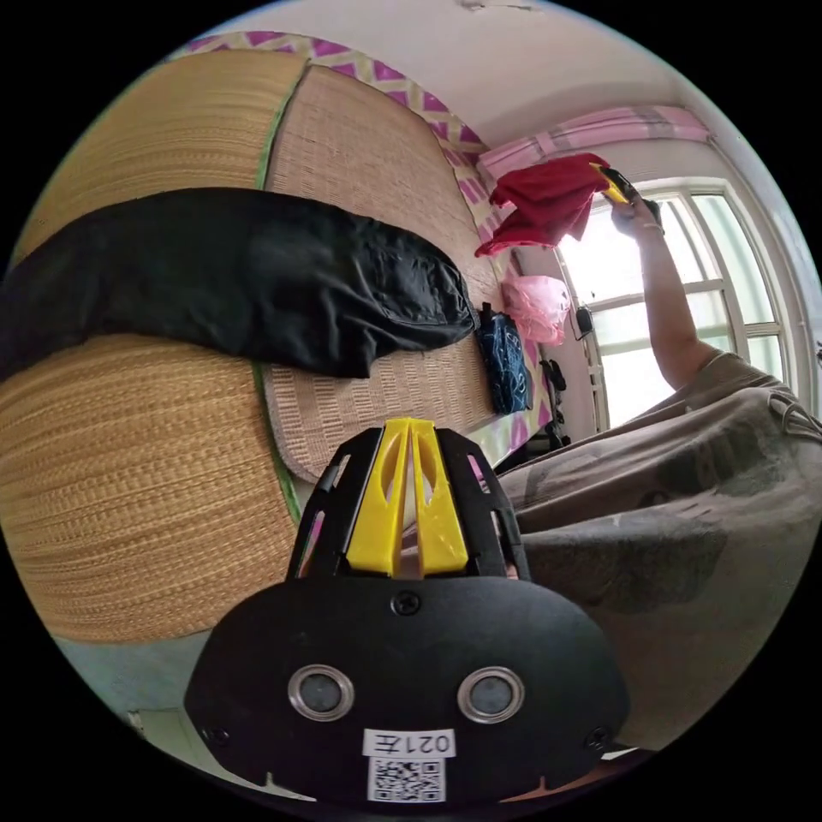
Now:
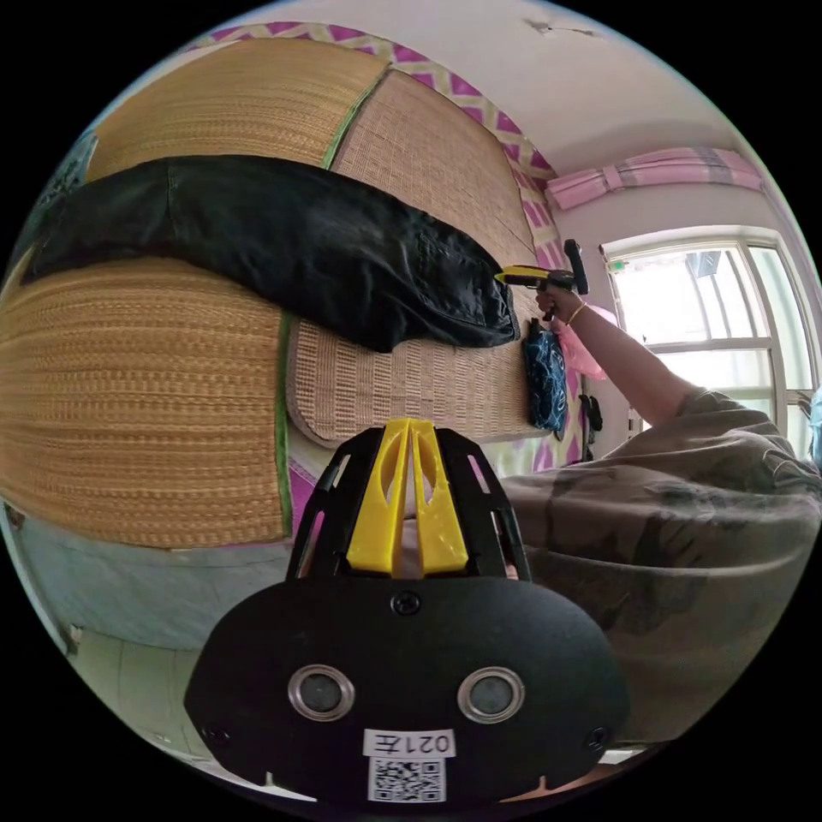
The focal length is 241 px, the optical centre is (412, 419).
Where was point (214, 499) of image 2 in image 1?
[245, 569]
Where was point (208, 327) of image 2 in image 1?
[181, 401]
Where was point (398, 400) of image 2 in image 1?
[382, 419]
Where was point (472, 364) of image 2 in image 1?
[440, 363]
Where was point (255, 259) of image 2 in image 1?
[210, 314]
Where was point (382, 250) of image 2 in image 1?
[335, 269]
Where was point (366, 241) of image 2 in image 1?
[317, 262]
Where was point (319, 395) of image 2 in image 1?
[310, 438]
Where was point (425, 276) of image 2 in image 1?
[383, 288]
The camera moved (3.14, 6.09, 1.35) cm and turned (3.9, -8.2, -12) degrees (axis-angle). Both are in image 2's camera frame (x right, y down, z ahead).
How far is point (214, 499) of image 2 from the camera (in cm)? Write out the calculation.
In image 1: (245, 569)
Lens distortion: too large to triangulate
Depth ≈ 23.7 cm
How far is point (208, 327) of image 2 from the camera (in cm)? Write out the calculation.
In image 1: (181, 401)
Lens distortion: too large to triangulate
Depth ≈ 23.9 cm
